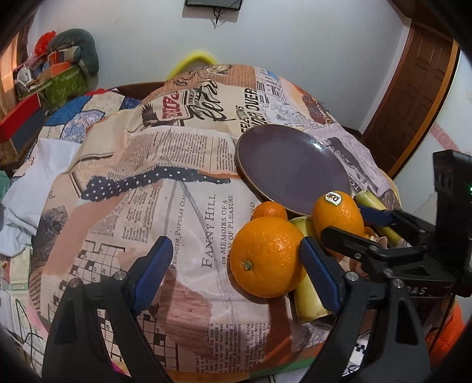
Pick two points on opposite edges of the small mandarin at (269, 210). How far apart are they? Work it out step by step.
True span ≈ 3.4 cm
Endpoints: (253, 210), (286, 211)
Span in pixels = √((286 - 253)² + (211 - 210)²) = 33 px
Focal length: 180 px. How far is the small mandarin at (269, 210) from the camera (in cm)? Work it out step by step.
Distance from the camera = focal length × true span / span in pixels = 180 × 3.4 / 33 = 18.5 cm
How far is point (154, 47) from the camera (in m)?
0.974
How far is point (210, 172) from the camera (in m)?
0.229
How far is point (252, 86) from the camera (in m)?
0.538
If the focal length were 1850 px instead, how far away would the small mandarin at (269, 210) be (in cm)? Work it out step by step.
Distance from the camera = focal length × true span / span in pixels = 1850 × 3.4 / 33 = 190.6 cm
